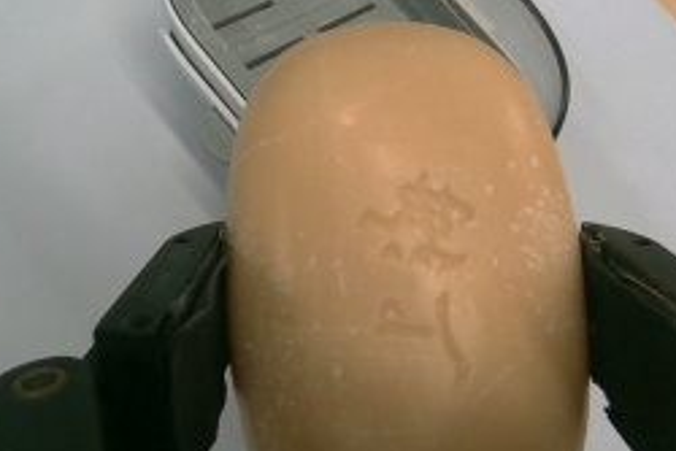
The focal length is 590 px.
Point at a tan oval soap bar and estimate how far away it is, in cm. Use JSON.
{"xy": [409, 344], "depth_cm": 7.5}
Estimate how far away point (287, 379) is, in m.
0.079
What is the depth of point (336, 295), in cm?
7.7
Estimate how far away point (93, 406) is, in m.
0.062
